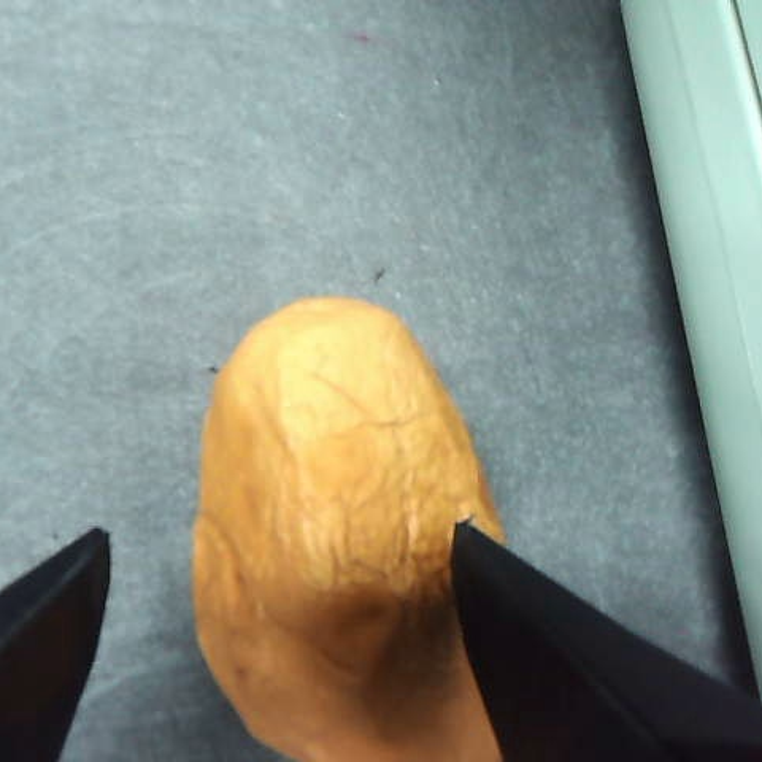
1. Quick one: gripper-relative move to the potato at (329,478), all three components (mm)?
Right 8 millimetres, up 14 millimetres, back 0 millimetres
